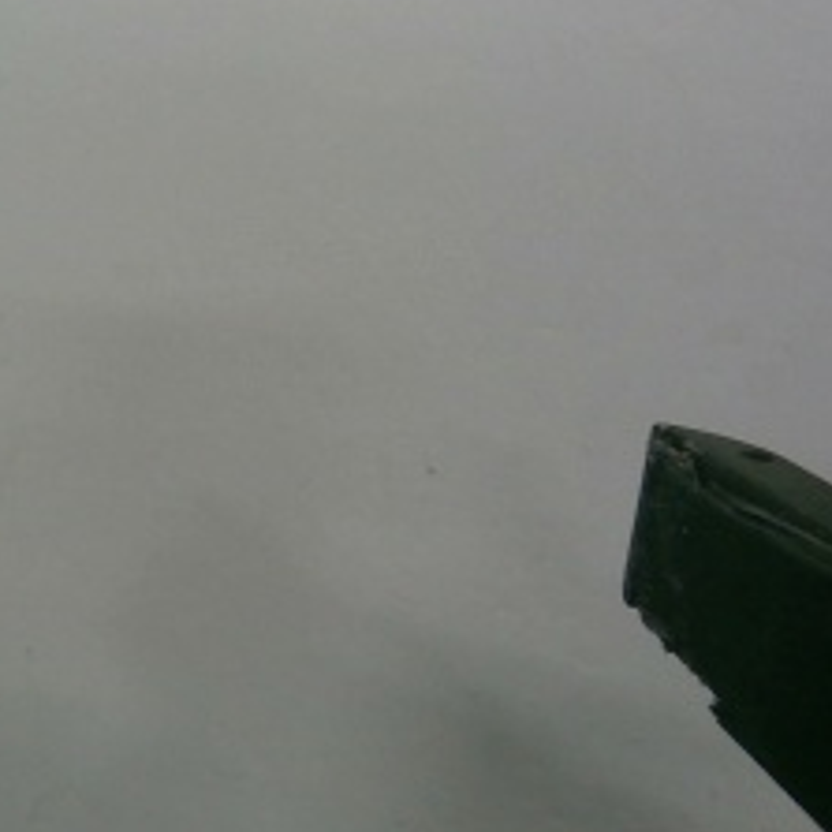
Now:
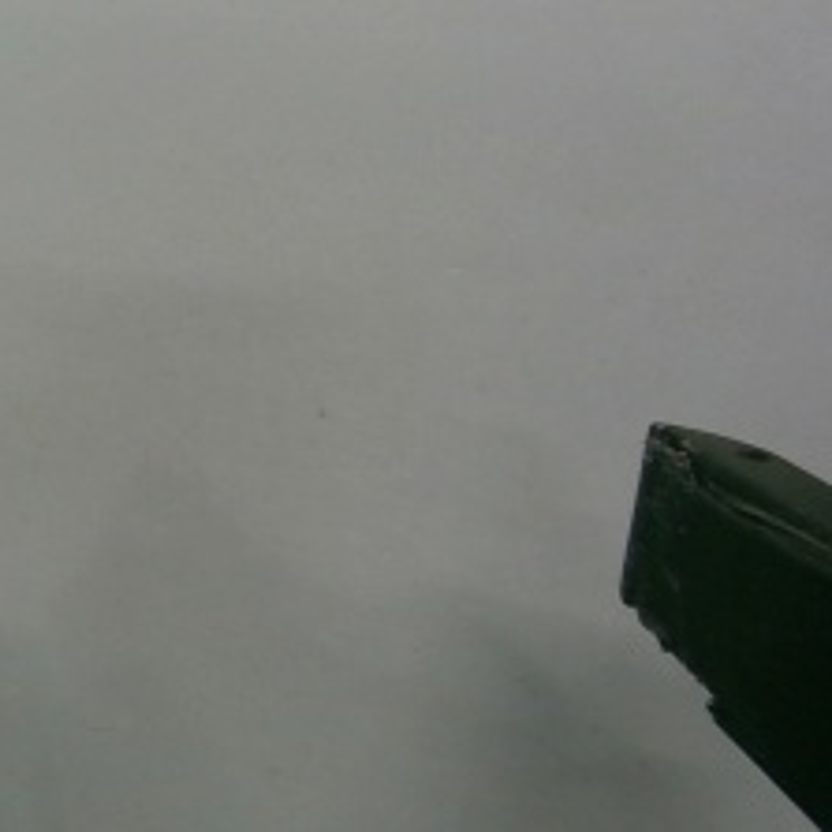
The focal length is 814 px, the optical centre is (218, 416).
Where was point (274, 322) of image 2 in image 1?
[378, 378]
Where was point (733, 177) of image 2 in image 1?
[821, 243]
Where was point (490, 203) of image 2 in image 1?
[583, 265]
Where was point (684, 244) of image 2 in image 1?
[776, 309]
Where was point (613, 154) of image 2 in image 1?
[702, 219]
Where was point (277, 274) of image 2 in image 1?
[379, 331]
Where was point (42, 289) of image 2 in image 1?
[152, 340]
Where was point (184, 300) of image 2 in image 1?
[290, 354]
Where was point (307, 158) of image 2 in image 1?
[402, 217]
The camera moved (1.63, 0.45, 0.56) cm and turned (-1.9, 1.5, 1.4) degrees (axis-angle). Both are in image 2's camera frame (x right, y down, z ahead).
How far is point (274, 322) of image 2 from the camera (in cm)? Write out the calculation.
Match in image 1: (378, 378)
Lens distortion: small
With the camera's turn undone = (378, 378) rotated by (1.9, -1.5, -1.4) degrees = (355, 348)
Parallax in x = 355 − 274 = 81 px
Pixels from centre = 355 − 218 = 137 px
Depth = (focal length × move right − pixels from centre × move ahead) / parallax = (814 × 1.63 − 137 × 0.56) / 81 = (1326.82 − 76.72) / 81 = 1250.1 / 81 = 15.4 cm
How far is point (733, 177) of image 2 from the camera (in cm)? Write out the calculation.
Match in image 1: (821, 243)
Lens distortion: small
With the camera's turn undone = (821, 243) rotated by (1.9, -1.5, -1.4) degrees = (789, 204)
Parallax in x = 789 − 733 = 56 px
Pixels from centre = 789 − 218 = 571 px
Depth = (focal length × move right − pixels from centre × move ahead) / parallax = (814 × 1.63 − 571 × 0.56) / 56 = (1326.82 − 319.76) / 56 = 1007.06 / 56 = 18.0 cm
